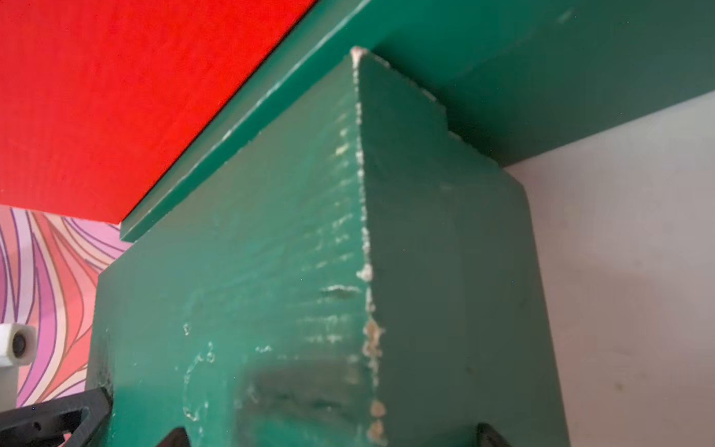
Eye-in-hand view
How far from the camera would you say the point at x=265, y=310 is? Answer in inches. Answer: About 4.1 inches.
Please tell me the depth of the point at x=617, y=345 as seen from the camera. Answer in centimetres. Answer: Estimated at 13.5 centimetres.
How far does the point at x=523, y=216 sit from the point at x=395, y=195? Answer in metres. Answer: Just about 0.092 metres.
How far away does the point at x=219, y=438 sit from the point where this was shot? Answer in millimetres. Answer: Close to 113 millimetres.
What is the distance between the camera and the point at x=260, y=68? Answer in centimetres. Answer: The point at x=260, y=68 sits about 12.1 centimetres away.
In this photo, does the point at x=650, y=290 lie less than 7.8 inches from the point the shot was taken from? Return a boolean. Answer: true
